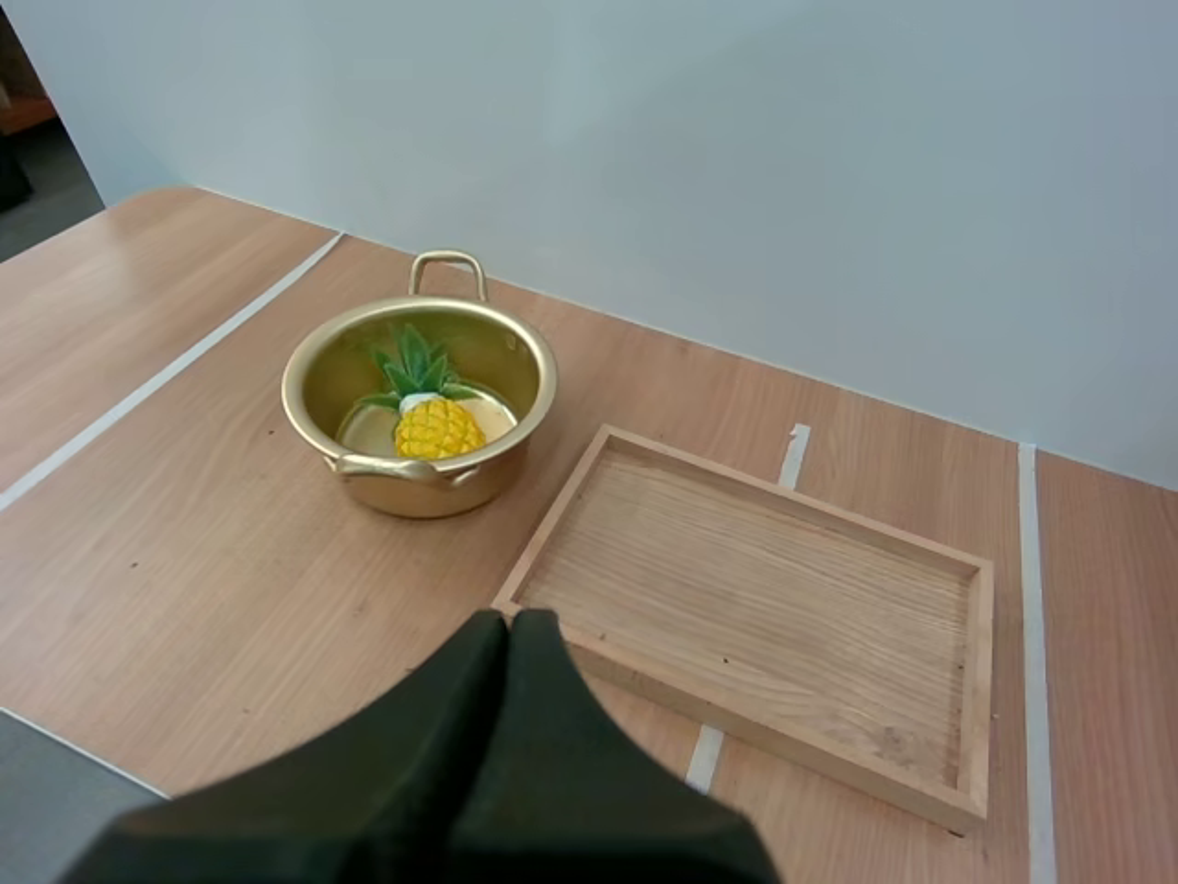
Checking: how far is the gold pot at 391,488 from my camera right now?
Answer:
41.3 centimetres
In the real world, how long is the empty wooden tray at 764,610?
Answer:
26.0 centimetres
